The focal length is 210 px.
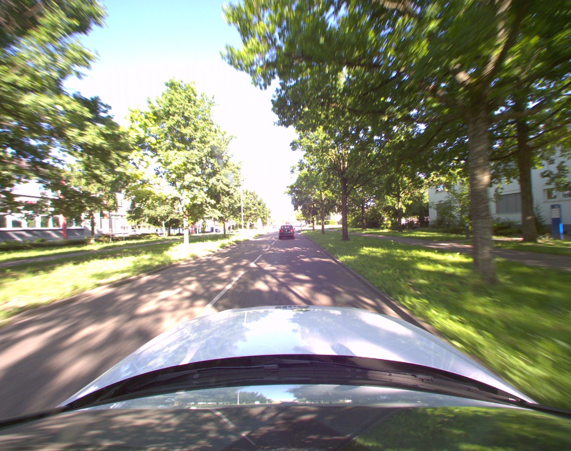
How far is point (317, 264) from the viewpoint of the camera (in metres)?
8.30

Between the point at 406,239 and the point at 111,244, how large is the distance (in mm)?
25983

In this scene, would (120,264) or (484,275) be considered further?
(120,264)

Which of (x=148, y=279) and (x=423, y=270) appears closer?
(x=423, y=270)

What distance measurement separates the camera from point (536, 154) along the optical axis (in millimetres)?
14385

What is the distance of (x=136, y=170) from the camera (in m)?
7.74

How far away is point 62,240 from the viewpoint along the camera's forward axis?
20308 millimetres

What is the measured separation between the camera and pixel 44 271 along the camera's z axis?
827cm

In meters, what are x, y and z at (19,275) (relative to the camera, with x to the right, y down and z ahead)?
(-9.21, 1.74, 7.29)

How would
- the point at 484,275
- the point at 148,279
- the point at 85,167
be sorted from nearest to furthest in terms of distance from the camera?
the point at 484,275, the point at 148,279, the point at 85,167

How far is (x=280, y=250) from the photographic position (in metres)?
13.3

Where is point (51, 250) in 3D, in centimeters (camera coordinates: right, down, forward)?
(-1794, 194, 1610)

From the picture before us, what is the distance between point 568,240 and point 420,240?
653 centimetres

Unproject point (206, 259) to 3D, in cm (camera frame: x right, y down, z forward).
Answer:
(-426, 175, 1091)

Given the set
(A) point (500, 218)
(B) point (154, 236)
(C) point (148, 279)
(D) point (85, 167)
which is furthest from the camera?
(B) point (154, 236)

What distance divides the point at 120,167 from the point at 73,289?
151 inches

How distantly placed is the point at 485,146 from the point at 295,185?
22.2m

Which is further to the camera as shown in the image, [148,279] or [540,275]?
[148,279]

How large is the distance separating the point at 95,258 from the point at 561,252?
20.5m

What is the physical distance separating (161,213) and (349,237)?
26.1m

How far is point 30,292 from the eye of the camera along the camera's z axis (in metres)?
5.17

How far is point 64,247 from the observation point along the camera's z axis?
1740 centimetres

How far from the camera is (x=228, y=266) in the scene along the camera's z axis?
8338mm
